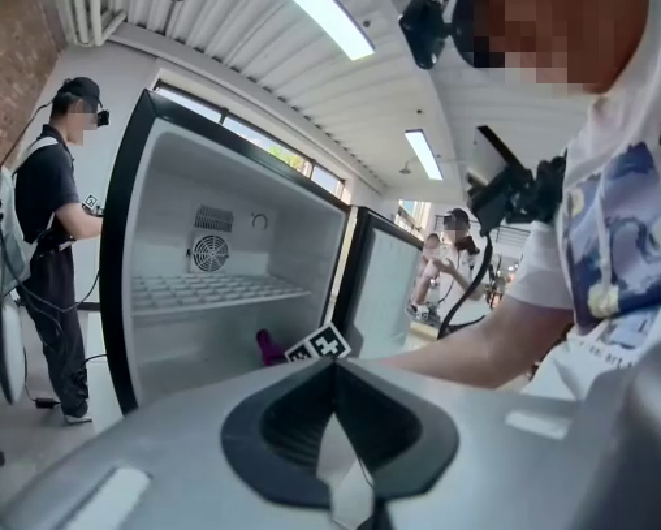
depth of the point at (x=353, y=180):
3.6 m
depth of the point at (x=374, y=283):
0.4 m
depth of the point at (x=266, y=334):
0.4 m
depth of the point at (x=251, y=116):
2.1 m
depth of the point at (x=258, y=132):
2.3 m
